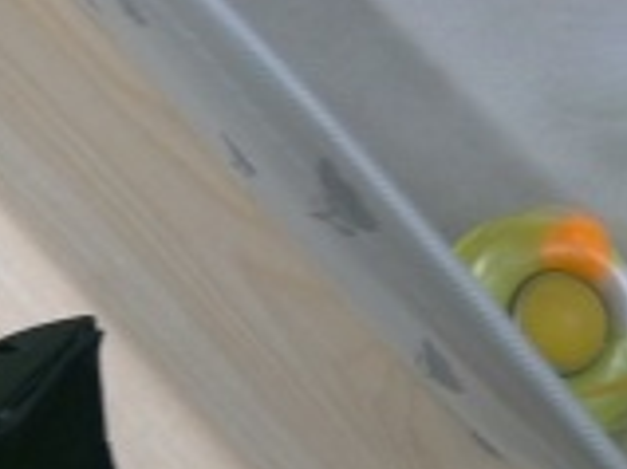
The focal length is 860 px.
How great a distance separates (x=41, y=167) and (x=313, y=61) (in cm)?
12.3

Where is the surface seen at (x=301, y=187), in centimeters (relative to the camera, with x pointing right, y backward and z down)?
(-0.3, -20.5, -1.1)

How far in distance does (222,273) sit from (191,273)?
0.013 m

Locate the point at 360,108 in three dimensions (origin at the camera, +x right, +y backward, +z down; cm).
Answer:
(2.0, -36.6, -5.2)

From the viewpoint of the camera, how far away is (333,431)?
34.8cm

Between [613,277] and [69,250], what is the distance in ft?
0.719

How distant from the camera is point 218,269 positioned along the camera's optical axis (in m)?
0.361

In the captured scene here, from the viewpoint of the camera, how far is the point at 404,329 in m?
0.247

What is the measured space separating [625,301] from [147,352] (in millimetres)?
190

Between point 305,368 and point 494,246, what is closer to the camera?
point 494,246

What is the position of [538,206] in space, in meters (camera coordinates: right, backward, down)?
(0.094, -0.356, -0.011)

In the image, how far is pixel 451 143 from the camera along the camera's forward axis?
362 mm

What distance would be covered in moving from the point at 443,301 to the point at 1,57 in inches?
10.87

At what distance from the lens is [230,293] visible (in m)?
0.359

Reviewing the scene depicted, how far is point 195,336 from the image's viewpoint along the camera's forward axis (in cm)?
35.7

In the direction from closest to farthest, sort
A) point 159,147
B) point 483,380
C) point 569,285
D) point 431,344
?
point 483,380 < point 431,344 < point 569,285 < point 159,147

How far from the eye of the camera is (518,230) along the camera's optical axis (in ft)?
0.989

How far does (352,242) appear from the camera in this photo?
19.9 cm

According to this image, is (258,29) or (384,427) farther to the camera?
(258,29)

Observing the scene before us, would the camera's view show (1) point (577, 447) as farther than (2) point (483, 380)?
No

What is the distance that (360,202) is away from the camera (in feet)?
0.566

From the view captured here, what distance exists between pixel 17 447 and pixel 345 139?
3.97 inches

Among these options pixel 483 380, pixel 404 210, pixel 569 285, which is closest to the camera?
pixel 404 210
